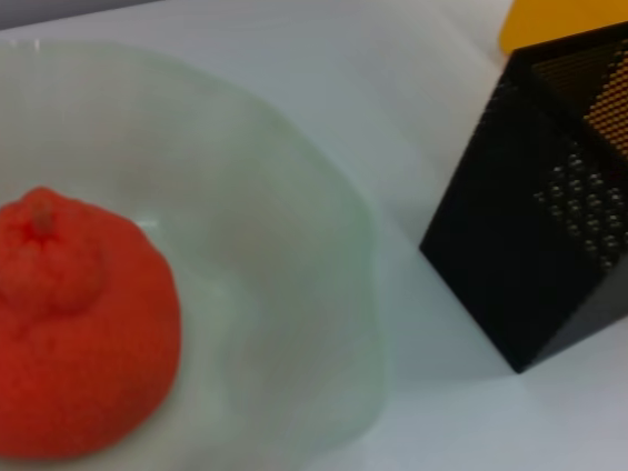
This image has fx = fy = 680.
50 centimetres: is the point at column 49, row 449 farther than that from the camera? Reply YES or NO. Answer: NO
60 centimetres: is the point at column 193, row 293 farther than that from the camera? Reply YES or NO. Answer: NO
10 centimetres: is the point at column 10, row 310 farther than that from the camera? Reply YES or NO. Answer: YES
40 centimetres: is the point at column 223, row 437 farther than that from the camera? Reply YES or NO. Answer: NO
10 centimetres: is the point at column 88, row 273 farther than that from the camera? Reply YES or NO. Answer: YES
